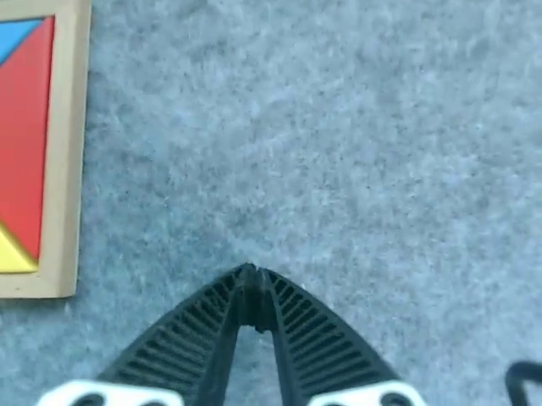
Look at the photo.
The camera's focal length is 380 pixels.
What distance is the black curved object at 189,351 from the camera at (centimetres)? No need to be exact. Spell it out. Nine centimetres
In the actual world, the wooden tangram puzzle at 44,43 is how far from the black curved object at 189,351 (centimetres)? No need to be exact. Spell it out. Thirteen centimetres
